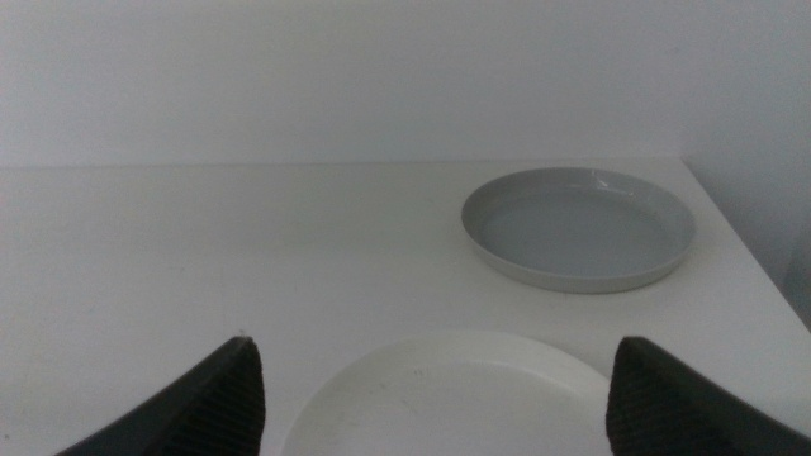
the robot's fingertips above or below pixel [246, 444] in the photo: Above.
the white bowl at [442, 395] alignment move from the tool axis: 15 millimeters to the right, then 140 millimeters down.
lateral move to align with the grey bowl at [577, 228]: 140 millimeters to the right.
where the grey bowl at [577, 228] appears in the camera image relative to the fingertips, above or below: Above.
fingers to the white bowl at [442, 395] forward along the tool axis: 184 millimeters.
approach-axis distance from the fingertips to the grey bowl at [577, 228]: 365 millimeters.
